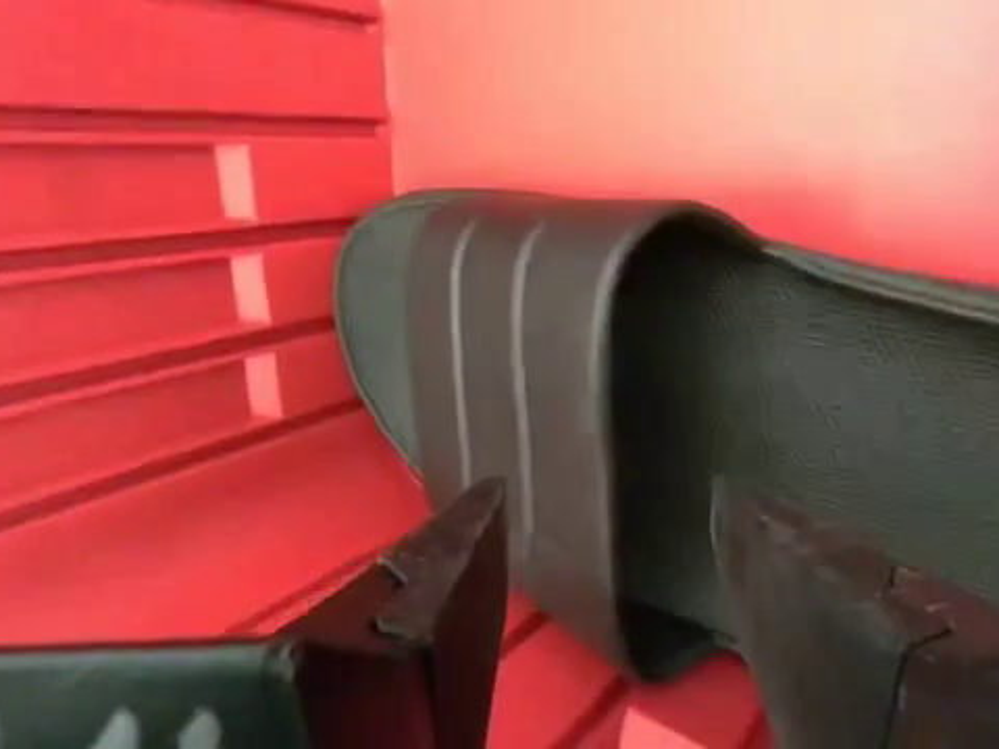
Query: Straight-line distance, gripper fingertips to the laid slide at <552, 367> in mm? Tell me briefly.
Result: Something like 35 mm.
